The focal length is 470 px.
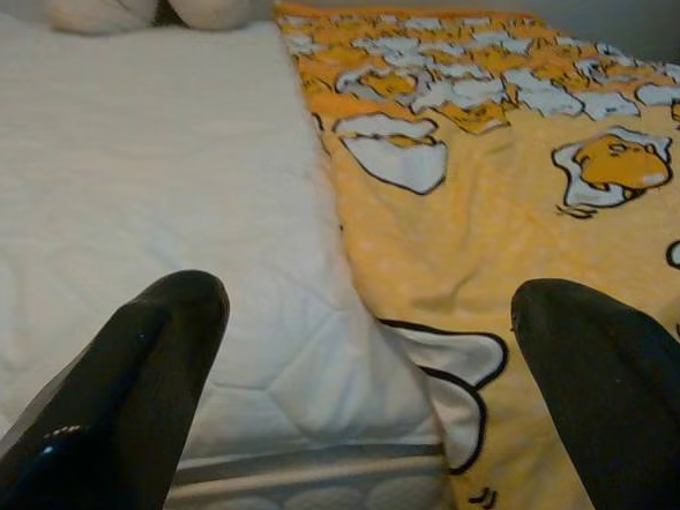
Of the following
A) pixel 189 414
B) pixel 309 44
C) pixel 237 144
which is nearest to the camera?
pixel 189 414

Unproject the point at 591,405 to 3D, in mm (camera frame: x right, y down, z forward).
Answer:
(41, 24, 76)

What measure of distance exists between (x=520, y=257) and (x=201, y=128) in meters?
0.45

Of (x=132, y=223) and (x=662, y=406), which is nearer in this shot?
(x=662, y=406)

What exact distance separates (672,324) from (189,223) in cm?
42.9

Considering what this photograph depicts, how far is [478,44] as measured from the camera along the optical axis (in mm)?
1060

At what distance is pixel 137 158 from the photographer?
565 mm

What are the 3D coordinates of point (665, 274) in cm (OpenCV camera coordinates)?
(28.0, 1.6, 40.6)

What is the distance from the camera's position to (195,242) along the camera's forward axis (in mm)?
435

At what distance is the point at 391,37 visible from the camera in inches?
42.55

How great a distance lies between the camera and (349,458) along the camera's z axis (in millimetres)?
368

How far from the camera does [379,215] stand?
0.43 m

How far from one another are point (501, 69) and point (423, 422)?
0.78 meters

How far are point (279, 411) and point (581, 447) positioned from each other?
293mm

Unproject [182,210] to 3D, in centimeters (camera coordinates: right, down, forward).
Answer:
(-16.0, -4.5, 47.7)

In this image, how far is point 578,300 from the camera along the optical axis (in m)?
0.09

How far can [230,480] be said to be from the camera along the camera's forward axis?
1.166ft

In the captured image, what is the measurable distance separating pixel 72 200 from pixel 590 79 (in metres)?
0.87

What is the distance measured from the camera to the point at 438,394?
34.1cm

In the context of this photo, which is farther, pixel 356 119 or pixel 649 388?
pixel 356 119

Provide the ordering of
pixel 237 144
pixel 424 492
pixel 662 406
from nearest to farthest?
1. pixel 662 406
2. pixel 424 492
3. pixel 237 144

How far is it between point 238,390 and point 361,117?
0.45m

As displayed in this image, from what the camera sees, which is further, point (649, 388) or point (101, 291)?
point (101, 291)
